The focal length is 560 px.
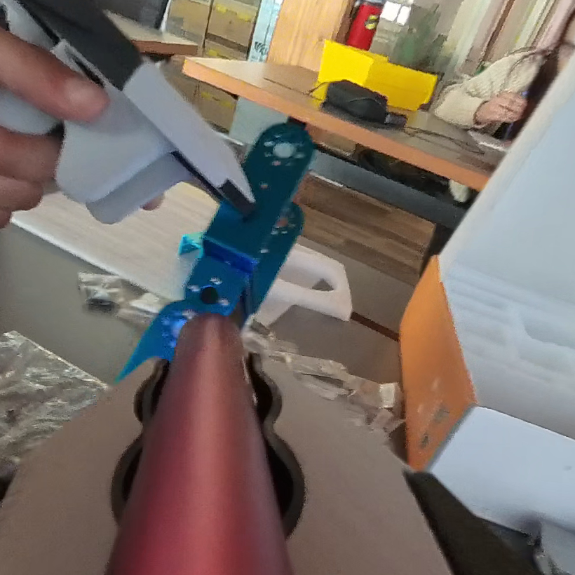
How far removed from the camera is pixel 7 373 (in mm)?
376

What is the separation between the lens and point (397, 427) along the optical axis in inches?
18.46

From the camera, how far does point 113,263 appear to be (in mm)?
570

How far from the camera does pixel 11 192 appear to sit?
259 mm

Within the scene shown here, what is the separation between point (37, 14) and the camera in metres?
0.23

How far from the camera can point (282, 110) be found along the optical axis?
4.693 ft

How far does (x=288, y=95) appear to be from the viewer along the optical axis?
1493 mm

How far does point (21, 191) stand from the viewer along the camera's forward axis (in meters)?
0.26

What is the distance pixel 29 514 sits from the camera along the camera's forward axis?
0.250 feet

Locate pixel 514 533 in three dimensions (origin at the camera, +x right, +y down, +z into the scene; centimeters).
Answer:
(16.2, 18.1, 40.4)
